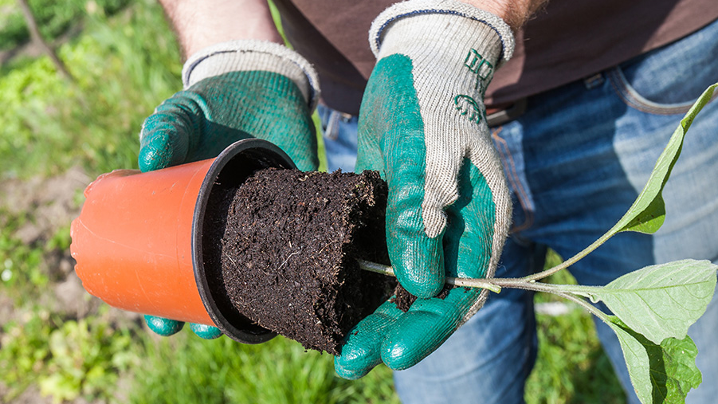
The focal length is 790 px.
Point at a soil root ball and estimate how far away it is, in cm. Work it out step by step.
Pixel: (299, 252)
Edge pixels: (205, 228), (393, 280)
Apparent span = √((393 - 205)² + (280 - 228)²) = 195 px
Real span ≈ 12.7 cm
Distance = focal length · real span / apparent span = 790 · 12.7 / 195 = 51.5 cm
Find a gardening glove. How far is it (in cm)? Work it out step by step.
Pixel: (430, 171)
Edge pixels: (411, 366), (443, 2)
Apparent span = √((443 - 411)² + (366 - 2)²) = 365 px
Real span ≈ 23.4 cm
Distance = focal length · real span / apparent span = 790 · 23.4 / 365 = 50.6 cm
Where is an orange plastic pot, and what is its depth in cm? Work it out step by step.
Pixel: (163, 237)
Edge pixels: (106, 301), (253, 139)
Apparent span = √((253 - 106)² + (301 - 139)²) = 219 px
Real span ≈ 14.4 cm
Distance = focal length · real span / apparent span = 790 · 14.4 / 219 = 51.9 cm
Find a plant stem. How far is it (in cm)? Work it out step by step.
Pixel: (498, 286)
Edge pixels: (357, 260), (606, 315)
Apparent span = √((606 - 357)² + (315 - 260)²) = 255 px
Real span ≈ 16.2 cm
Distance = focal length · real span / apparent span = 790 · 16.2 / 255 = 50.2 cm
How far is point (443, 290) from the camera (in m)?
0.505
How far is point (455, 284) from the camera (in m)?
0.505
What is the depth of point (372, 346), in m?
0.504
